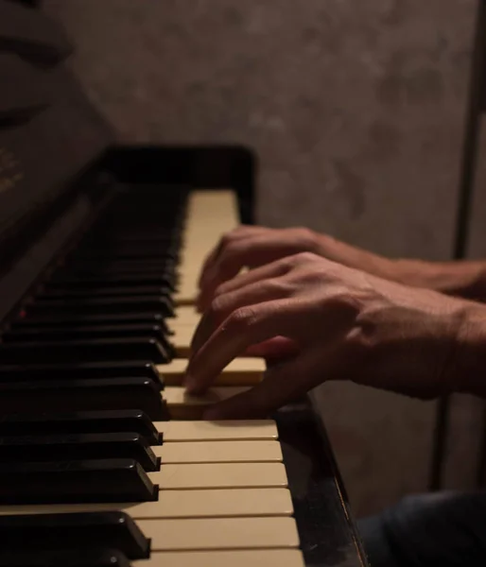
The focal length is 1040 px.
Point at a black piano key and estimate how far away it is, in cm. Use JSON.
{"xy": [92, 320], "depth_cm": 63.1}
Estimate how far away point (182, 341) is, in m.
0.620
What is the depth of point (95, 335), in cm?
60.8
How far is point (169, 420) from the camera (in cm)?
54.1
